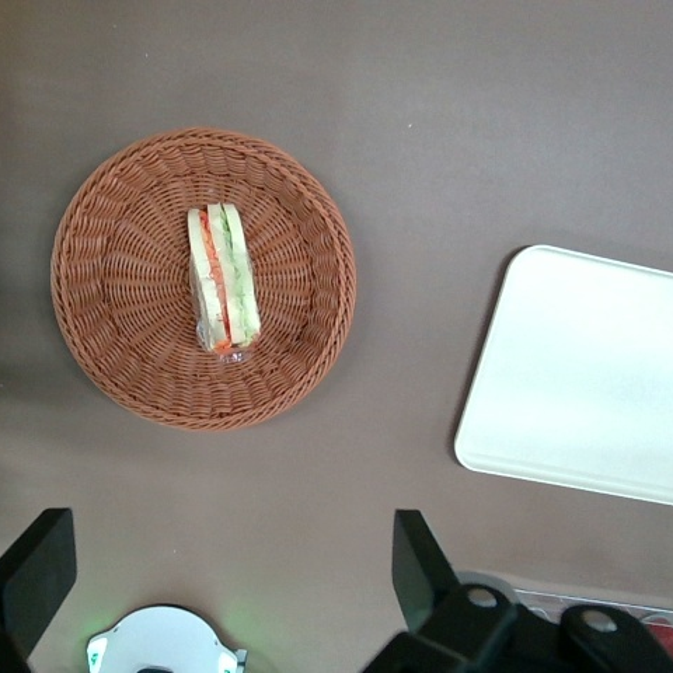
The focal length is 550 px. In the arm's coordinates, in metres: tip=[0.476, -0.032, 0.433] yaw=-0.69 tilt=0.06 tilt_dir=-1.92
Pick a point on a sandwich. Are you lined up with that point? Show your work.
Sandwich: pixel (222, 274)
Spot straight below the gripper: (255, 320)
Offset right in the picture: about -0.030 m
Offset up in the picture: about 0.040 m
Picture right, in the arm's axes = (cos(yaw), sin(yaw)) = (cos(-0.69), sin(-0.69)) = (0.771, -0.637)
Picture up, in the arm's axes = (-sin(yaw), cos(yaw)) = (0.637, 0.771)
Move = offset right * picture right + offset up * picture up = -0.030 * (0.771, -0.637) + 0.040 * (0.637, 0.771) = (0.002, 0.050) m
Target = tip + move = (0.476, -0.032) + (0.002, 0.050) = (0.478, 0.018) m
Distance to move = sqrt(0.002^2 + 0.050^2) = 0.050 m
Lined up (within 0.02 m)? 0.050 >= 0.02, so no
